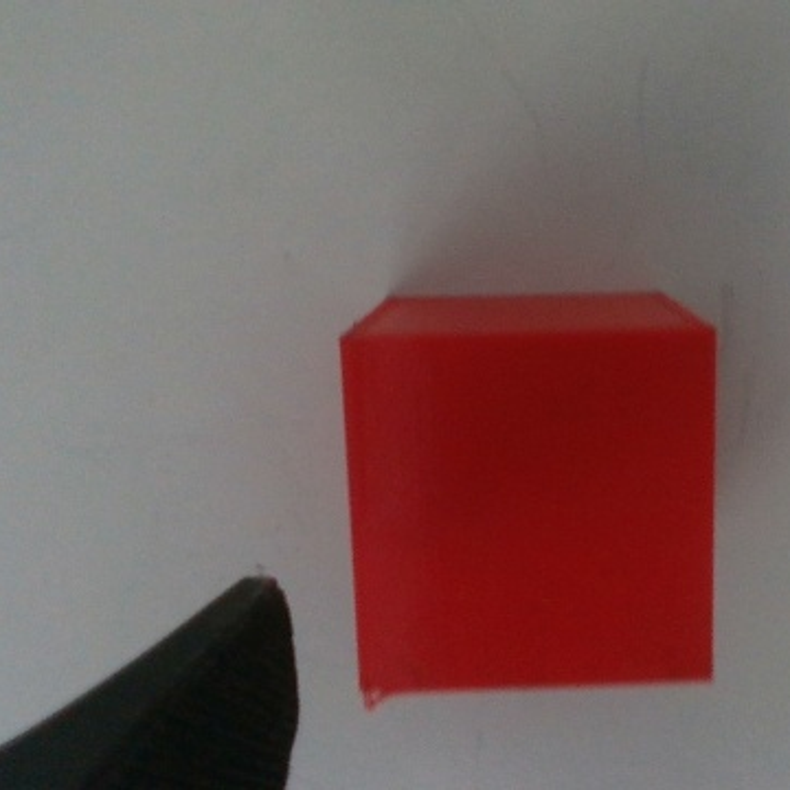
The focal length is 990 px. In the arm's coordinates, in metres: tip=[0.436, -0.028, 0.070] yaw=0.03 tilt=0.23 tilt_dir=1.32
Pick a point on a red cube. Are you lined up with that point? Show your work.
Red cube: at (532, 503)
Going straight down, the gripper lands at: (579, 632)
Offset right in the image ≈ -0.006 m
Offset up in the image ≈ 0.017 m
Image right, in the arm's axes = (cos(yaw), sin(yaw)) = (cos(0.03), sin(0.03)) = (1.000, 0.030)
Image up, in the arm's axes = (-sin(yaw), cos(yaw)) = (-0.030, 1.000)
Move = offset right × image right + offset up × image up = -0.006 × (1.000, 0.030) + 0.017 × (-0.030, 1.000) = (-0.007, 0.017) m
Target = tip + move = (0.436, -0.028) + (-0.007, 0.017) = (0.429, -0.011) m
Distance to move = √((-0.007)² + 0.017²) = 0.018 m
Lined up (within 0.02 m)? 0.018 < 0.02, so yes
